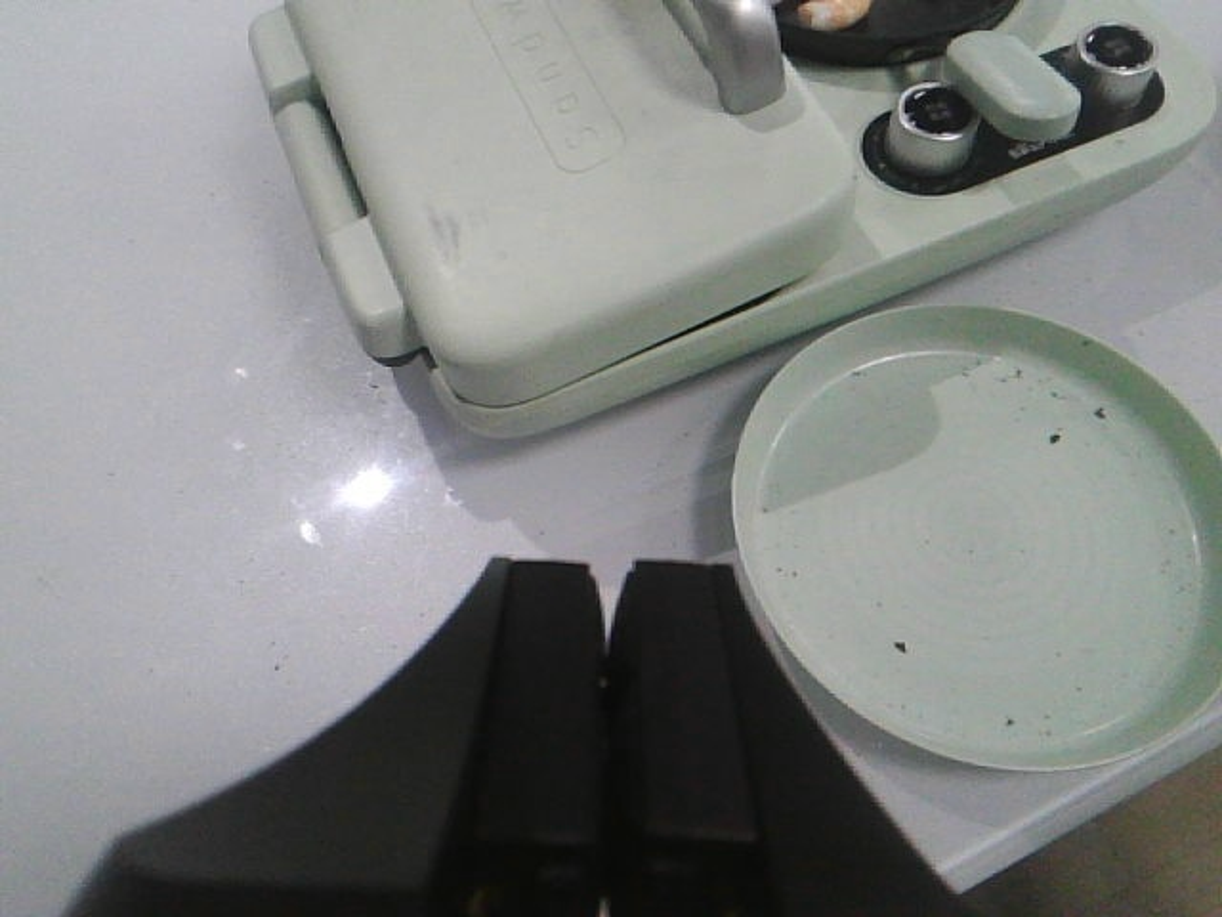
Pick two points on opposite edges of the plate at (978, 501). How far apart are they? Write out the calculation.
Real size ≈ 18.2 cm
Edge pixels: (977, 308), (977, 763)
Size in the image = 763 − 308 = 455 px
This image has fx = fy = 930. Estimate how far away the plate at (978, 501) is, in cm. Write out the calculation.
Distance = focal length × real size ÷ size in the image = 930 × 18.2 ÷ 455 = 37.2 cm
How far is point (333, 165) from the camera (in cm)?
37.8
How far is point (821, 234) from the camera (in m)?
0.331
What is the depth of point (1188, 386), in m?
0.392
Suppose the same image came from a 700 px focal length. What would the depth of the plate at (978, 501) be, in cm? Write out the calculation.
Distance = focal length × real size ÷ size in the image = 700 × 18.2 ÷ 455 = 28.0 cm
